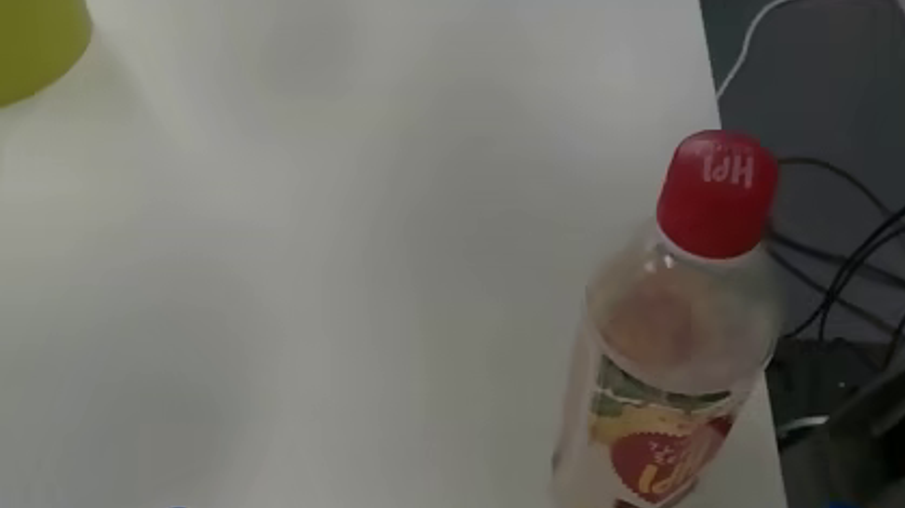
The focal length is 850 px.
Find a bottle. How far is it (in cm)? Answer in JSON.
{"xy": [664, 351], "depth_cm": 26.5}
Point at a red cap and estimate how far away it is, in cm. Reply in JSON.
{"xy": [718, 195], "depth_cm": 23.0}
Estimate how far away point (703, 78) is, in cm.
60.1
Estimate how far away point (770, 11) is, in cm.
194.0
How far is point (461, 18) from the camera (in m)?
0.632
